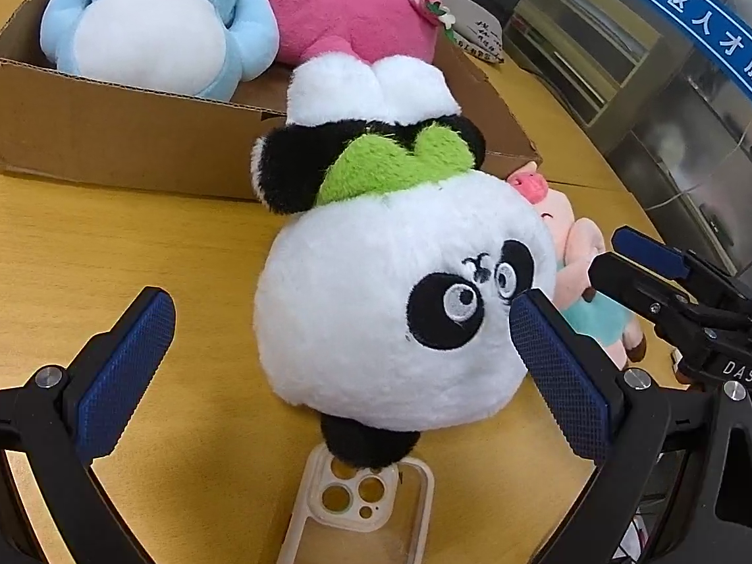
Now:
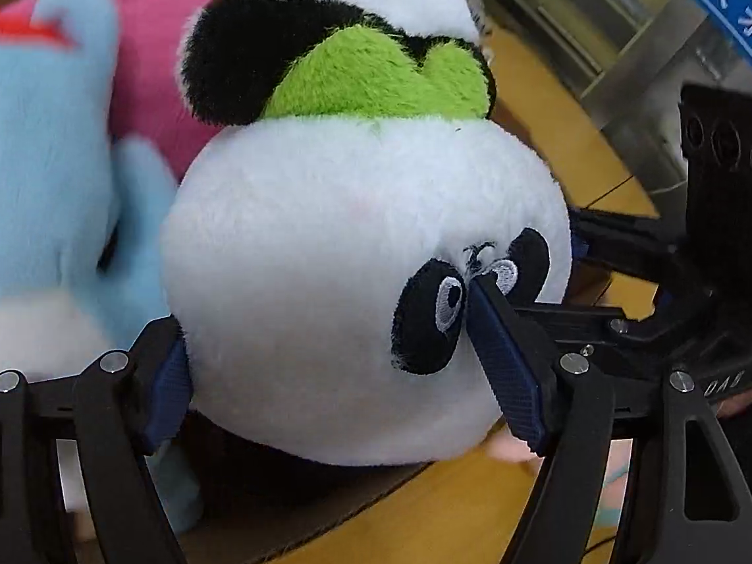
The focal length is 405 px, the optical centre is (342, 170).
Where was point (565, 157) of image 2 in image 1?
[556, 152]
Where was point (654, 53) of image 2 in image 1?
[650, 83]
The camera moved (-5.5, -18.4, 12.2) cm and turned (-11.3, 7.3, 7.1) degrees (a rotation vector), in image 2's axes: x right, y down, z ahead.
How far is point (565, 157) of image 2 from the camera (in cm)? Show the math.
In image 1: (556, 152)
Lens distortion: too large to triangulate
Depth ≈ 54.2 cm
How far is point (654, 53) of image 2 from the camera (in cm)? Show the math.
In image 1: (650, 83)
Lens distortion: too large to triangulate
Depth ≈ 59.9 cm
